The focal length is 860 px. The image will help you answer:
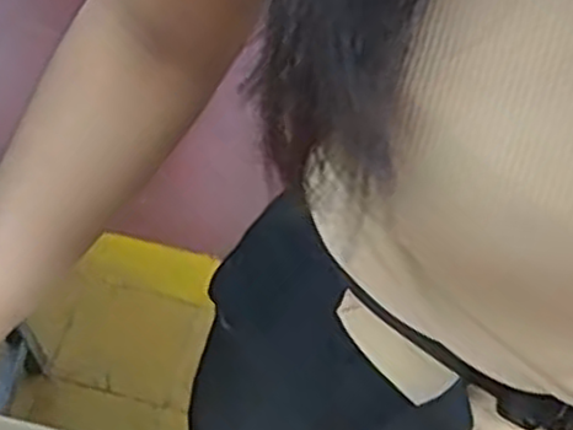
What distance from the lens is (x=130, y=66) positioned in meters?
0.409

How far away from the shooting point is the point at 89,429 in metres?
1.304

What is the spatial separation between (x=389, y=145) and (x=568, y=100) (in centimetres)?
4.6

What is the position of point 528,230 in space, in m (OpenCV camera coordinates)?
(0.067, 0.005, 0.245)

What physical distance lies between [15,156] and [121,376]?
39.12 inches

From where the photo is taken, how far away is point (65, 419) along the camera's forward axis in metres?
1.293

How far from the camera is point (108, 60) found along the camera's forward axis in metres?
0.404

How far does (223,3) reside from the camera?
16.22 inches

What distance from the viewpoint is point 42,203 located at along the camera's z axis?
0.417 m

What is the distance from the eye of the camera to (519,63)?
0.222 meters

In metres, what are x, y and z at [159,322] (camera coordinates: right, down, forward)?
(-0.211, 0.178, 1.410)

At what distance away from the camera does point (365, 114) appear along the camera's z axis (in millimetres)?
228

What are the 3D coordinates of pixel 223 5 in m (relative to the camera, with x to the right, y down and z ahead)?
(-0.030, -0.099, 0.413)

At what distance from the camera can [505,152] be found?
23.3 centimetres

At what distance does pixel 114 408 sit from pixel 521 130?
1.201 meters
